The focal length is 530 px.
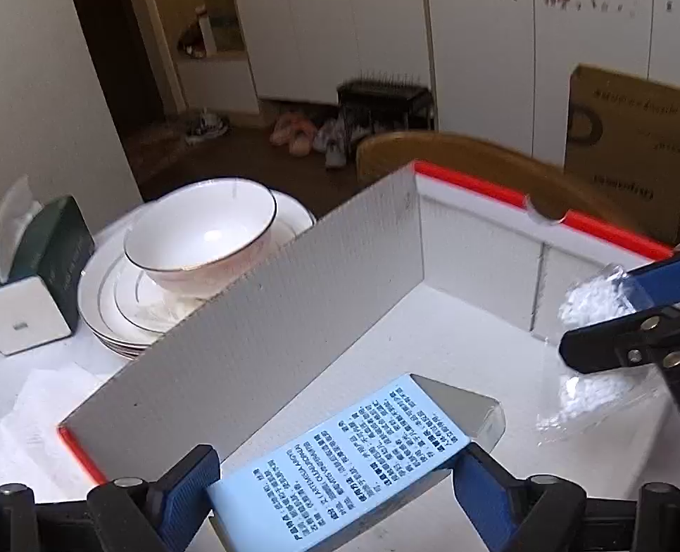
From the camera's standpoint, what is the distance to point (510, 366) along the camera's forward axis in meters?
0.34

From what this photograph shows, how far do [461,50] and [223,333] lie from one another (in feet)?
5.97

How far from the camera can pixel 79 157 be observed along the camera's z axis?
3.775 feet

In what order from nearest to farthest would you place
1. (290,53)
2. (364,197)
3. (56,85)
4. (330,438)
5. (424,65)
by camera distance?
(330,438) → (364,197) → (56,85) → (424,65) → (290,53)

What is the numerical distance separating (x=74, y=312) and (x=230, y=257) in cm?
20.8

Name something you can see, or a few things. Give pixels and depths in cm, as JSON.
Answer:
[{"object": "light blue printed carton", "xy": [357, 465], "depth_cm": 13.0}, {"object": "tissue box", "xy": [33, 276], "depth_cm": 38.8}, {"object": "bag", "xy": [596, 311], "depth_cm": 18.6}]

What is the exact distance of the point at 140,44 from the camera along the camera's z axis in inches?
107.42

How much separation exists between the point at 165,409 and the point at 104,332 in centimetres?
12.8

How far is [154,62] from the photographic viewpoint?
110.82 inches

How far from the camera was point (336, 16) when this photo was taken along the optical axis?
6.627ft

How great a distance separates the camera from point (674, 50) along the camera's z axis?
1.31 metres

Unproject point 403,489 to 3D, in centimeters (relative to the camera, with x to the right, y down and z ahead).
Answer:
(1.6, 5.4, 12.5)

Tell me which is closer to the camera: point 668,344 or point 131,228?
point 668,344

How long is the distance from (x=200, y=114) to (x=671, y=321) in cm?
297.1

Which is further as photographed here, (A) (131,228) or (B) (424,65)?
(B) (424,65)

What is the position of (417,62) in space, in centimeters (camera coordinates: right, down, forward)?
(29.9, -84.4, 194.0)

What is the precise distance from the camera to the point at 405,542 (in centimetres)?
25.3

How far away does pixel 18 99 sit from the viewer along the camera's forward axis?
971 mm
